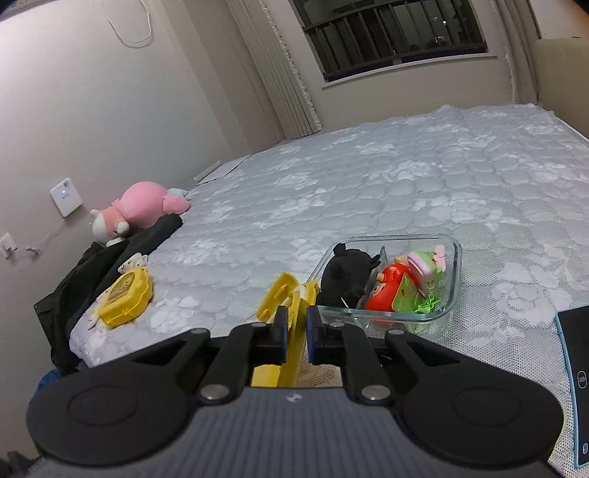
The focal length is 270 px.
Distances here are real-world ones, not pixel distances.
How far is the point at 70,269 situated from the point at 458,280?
1475mm

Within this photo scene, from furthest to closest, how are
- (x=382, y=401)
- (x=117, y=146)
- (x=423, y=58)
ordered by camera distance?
1. (x=423, y=58)
2. (x=117, y=146)
3. (x=382, y=401)

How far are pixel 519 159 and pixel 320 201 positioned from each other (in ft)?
1.75

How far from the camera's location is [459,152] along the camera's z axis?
0.61m

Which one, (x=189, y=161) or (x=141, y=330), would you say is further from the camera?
(x=189, y=161)

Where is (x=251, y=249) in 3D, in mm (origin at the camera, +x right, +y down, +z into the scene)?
(-95, 4, 612)

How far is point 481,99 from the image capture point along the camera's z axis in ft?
4.64

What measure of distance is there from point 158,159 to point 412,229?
4.760 ft

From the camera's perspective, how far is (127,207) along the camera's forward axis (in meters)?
1.04

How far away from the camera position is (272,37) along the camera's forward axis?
1782 mm

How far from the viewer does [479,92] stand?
1.39 meters

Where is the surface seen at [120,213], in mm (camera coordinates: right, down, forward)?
(-768, -155, 1036)

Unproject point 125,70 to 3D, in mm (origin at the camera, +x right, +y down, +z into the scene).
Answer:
(-991, -1050, 1132)

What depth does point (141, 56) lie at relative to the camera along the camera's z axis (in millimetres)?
1193

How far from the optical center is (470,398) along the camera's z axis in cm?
4.9

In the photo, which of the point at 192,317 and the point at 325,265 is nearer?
the point at 325,265

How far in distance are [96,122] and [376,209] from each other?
1435 mm

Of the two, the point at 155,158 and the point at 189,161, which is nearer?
the point at 155,158

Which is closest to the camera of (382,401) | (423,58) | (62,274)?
(382,401)

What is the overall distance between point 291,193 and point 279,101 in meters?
1.71

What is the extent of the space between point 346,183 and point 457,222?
1.173ft

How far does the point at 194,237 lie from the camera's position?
2.705ft

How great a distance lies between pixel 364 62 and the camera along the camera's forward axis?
1757 millimetres
